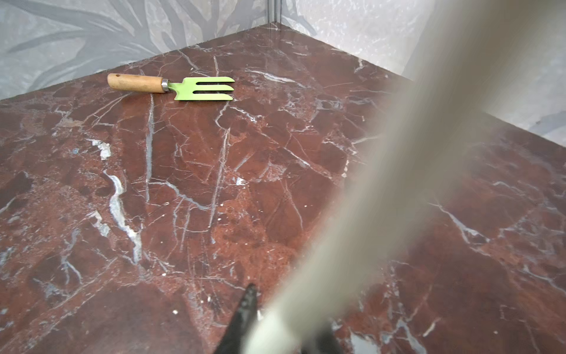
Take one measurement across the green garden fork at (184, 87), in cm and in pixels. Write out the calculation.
Actual span ~ 18.9 cm
Opposite edges: (109, 85), (233, 89)
Span in the image = sqrt((233 - 109)**2 + (89 - 85)**2) = 124 px
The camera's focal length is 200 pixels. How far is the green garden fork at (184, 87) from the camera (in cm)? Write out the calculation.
Distance from the camera = focal length * actual span / span in the image = 200 * 18.9 / 124 = 30.5 cm
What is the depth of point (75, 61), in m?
0.377
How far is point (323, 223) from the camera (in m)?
0.197
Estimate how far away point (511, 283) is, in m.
0.167
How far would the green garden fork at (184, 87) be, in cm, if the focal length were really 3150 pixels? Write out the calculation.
Distance from the camera = focal length * actual span / span in the image = 3150 * 18.9 / 124 = 480.1 cm
